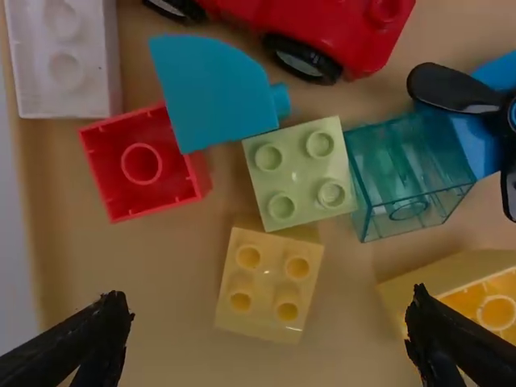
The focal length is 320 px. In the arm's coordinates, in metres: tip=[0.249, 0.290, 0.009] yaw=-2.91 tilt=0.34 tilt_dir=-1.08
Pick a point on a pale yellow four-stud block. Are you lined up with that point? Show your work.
Pale yellow four-stud block: pixel (269, 282)
Spot straight below the gripper: (270, 289)
Gap right in the picture ≈ -0.001 m
Gap up in the picture ≈ 0.002 m
Picture right, in the arm's axes = (cos(yaw), sin(yaw)) = (cos(-2.91), sin(-2.91)) = (-0.973, -0.230)
Picture up, in the arm's axes = (-sin(yaw), cos(yaw)) = (0.230, -0.973)
Move = gap right · picture right + gap up · picture up = -0.001 · (-0.973, -0.230) + 0.002 · (0.230, -0.973) = (0.001, -0.002) m
Target = tip + move = (0.249, 0.290) + (0.001, -0.002) = (0.250, 0.288) m
Length of the move = √(0.001² + (-0.002)²) = 0.002 m
Lined up (within 0.02 m)? 0.002 < 0.02, so yes
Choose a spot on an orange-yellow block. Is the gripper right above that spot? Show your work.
Orange-yellow block: pixel (476, 293)
Spot straight below the gripper: (270, 289)
Gap right in the picture ≈ 0.070 m
Gap up in the picture ≈ 0.000 m
Picture right, in the arm's axes = (cos(yaw), sin(yaw)) = (cos(-2.91), sin(-2.91)) = (-0.973, -0.230)
Picture up, in the arm's axes = (-sin(yaw), cos(yaw)) = (0.230, -0.973)
Move = gap right · picture right + gap up · picture up = 0.070 · (-0.973, -0.230) + 0.000 · (0.230, -0.973) = (-0.068, -0.016) m
Target = tip + move = (0.249, 0.290) + (-0.068, -0.016) = (0.181, 0.274) m
Length of the move = √((-0.068)² + (-0.016)²) = 0.070 m
Lined up (within 0.02 m)? 0.070 ≥ 0.02, so no
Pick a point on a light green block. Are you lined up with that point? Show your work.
Light green block: pixel (300, 173)
Spot straight below the gripper: (270, 289)
Gap right in the picture ≈ 0.010 m
Gap up in the picture ≈ 0.040 m
Picture right, in the arm's axes = (cos(yaw), sin(yaw)) = (cos(-2.91), sin(-2.91)) = (-0.973, -0.230)
Picture up, in the arm's axes = (-sin(yaw), cos(yaw)) = (0.230, -0.973)
Move = gap right · picture right + gap up · picture up = 0.010 · (-0.973, -0.230) + 0.040 · (0.230, -0.973) = (-0.001, -0.041) m
Target = tip + move = (0.249, 0.290) + (-0.001, -0.041) = (0.248, 0.249) m
Length of the move = √((-0.001)² + (-0.041)²) = 0.041 m
Lined up (within 0.02 m)? 0.041 ≥ 0.02, so no
